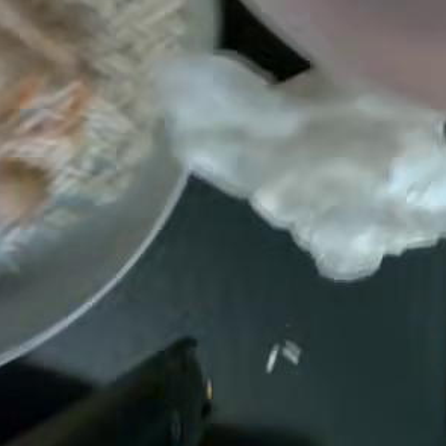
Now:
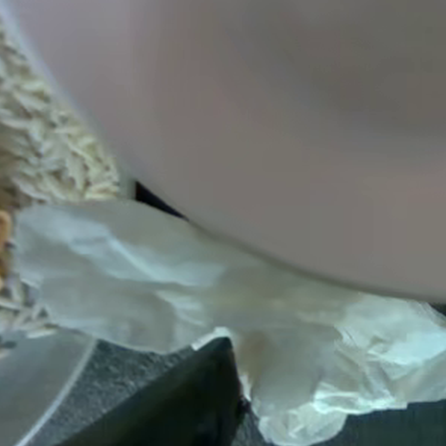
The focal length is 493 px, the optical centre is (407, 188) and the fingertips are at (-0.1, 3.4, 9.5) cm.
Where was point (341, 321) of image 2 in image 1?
[389, 174]
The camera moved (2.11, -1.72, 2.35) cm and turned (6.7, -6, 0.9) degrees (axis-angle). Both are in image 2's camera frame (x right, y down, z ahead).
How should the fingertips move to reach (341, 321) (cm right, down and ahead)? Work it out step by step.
In image 1: (389, 174)
Lens distortion: small
With the camera's turn undone = (389, 174) rotated by (-6.7, 6, -0.9) degrees = (441, 232)
Parallax in x = 441 − 341 = 100 px
Pixels from centre = 441 − 407 = 34 px
Depth = (focal length × move right − pixels from centre × move ahead) ÷ parallax = (493 × 2.11 − 34 × 2.35) ÷ 100 = (1040.23 − 79.9) ÷ 100 = 960.33 ÷ 100 = 9.6 cm
Right of the camera = (x − centre x) × depth ÷ focal length = (341 − 407) × 9.6 ÷ 493 = -1.3 cm
Down from the camera = (y − centre y) × depth ÷ focal length = (321 − 188) × 9.6 ÷ 493 = 2.6 cm
From the fingertips = (right, down, depth) − fingertips = (-1.3, 2.6, 9.6) − (-0.1, 3.4, 9.5) = (-1.2, -0.8, 0.1) cm
Would the fingertips close on that exact spot? yes
